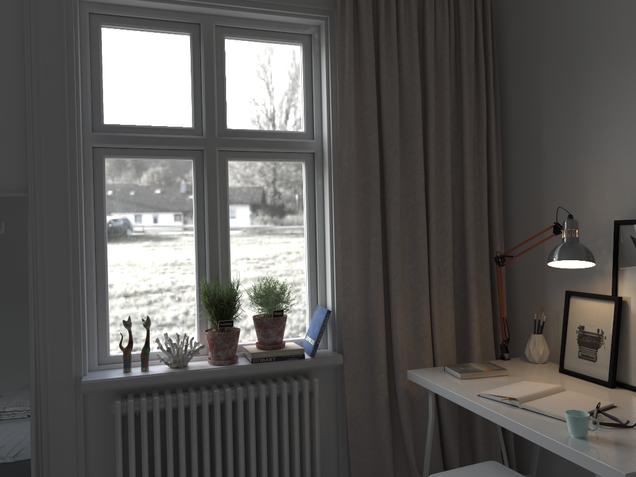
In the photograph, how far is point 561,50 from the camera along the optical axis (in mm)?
2372

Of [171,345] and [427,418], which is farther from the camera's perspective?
[427,418]

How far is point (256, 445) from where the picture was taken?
238 centimetres

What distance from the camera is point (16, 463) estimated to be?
204 centimetres

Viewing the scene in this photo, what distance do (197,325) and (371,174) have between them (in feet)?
3.36

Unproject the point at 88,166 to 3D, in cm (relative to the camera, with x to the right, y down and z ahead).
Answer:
(-95, -29, 227)

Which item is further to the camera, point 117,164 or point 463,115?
point 463,115

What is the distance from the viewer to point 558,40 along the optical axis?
239 centimetres

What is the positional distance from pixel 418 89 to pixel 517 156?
1.95 ft

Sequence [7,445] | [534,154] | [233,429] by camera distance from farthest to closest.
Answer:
1. [534,154]
2. [233,429]
3. [7,445]

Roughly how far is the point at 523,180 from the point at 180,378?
70.6 inches

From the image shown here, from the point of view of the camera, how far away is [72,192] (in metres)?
2.17

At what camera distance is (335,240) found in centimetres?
252

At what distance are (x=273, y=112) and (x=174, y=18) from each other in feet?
1.91

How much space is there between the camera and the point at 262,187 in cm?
256

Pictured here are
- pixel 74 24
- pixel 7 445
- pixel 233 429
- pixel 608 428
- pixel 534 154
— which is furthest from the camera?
pixel 534 154

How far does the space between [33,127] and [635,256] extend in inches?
90.4

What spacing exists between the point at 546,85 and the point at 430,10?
2.10 ft

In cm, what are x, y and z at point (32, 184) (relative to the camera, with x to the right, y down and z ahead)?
(-110, -20, 211)

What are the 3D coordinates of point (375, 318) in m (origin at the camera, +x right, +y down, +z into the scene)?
(0.26, 0.37, 2.46)

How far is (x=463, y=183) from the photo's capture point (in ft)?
8.75

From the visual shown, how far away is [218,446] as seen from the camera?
2.24m

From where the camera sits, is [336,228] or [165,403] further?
[336,228]
